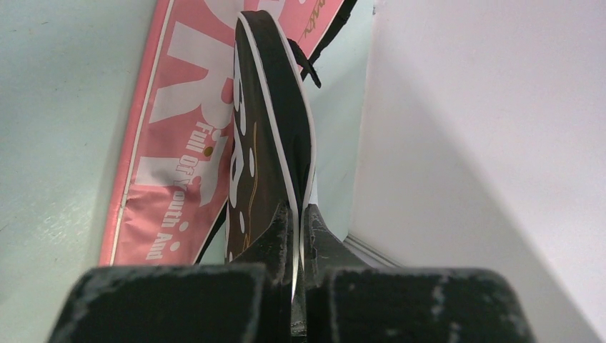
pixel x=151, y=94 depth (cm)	25
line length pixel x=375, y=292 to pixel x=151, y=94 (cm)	27
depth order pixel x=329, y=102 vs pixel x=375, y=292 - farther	pixel x=329, y=102
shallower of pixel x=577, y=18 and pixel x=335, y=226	pixel x=577, y=18
